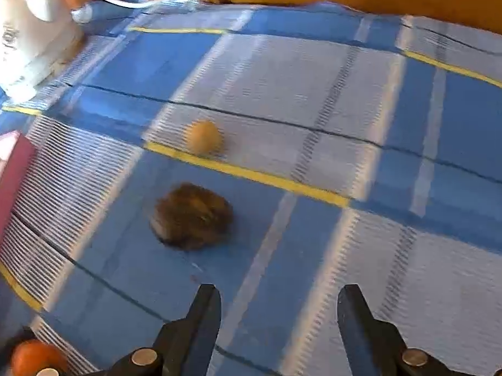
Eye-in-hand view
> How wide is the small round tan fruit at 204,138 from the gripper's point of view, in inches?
~1.0 inches
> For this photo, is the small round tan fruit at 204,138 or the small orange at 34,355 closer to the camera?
The small orange
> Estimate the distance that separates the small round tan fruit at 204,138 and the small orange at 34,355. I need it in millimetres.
~185 millimetres
